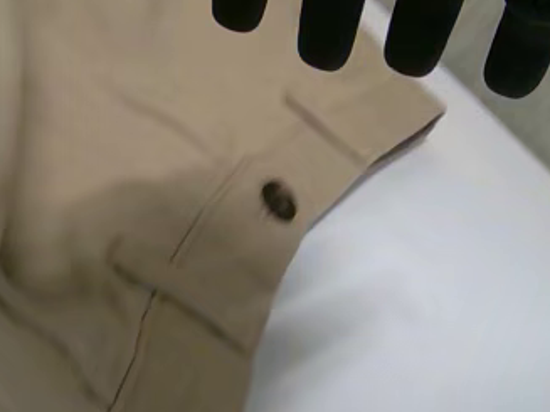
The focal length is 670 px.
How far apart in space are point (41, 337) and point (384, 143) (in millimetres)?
247

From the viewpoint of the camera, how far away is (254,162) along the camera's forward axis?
310mm

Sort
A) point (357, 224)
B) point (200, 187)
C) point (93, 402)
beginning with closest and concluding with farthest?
point (93, 402) → point (200, 187) → point (357, 224)

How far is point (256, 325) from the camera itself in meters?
0.241

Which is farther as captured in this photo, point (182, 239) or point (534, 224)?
point (534, 224)

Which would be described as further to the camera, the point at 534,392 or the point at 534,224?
the point at 534,224

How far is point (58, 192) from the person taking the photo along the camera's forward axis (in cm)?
23.5

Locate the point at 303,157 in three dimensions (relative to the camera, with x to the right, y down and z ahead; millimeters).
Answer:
(14, -24, 336)

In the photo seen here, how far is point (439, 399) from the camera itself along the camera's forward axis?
273 mm

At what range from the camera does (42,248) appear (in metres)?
0.215

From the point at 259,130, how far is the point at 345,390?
14.0cm

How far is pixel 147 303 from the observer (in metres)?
0.220

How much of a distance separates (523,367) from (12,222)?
24.9 centimetres

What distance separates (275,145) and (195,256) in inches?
3.88

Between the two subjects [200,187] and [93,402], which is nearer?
[93,402]

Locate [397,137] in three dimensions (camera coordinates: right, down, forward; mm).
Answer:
(71, -40, 400)

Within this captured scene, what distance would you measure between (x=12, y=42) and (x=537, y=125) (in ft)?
1.545

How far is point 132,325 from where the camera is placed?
0.692 ft

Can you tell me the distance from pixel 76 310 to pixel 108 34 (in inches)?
6.32

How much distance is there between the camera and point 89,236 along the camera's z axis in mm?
227

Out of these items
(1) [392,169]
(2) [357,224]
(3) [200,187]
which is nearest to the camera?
(3) [200,187]

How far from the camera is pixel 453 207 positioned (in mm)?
417

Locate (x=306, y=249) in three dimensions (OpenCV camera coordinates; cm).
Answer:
(1.4, 2.0, 29.4)
